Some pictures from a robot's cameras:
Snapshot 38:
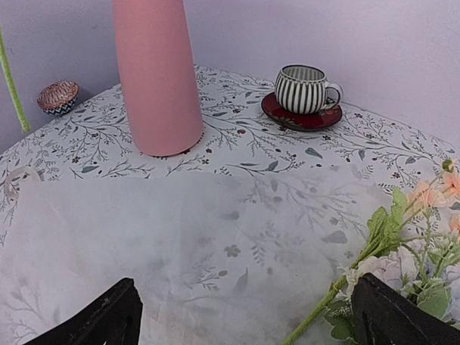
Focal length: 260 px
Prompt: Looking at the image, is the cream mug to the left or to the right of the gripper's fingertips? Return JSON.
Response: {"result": "right"}

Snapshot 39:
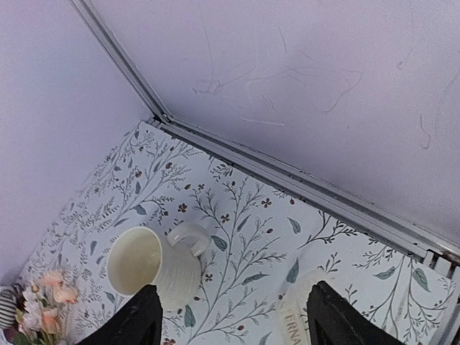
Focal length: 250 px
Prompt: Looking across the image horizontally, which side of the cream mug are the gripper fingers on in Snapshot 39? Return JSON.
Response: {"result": "right"}

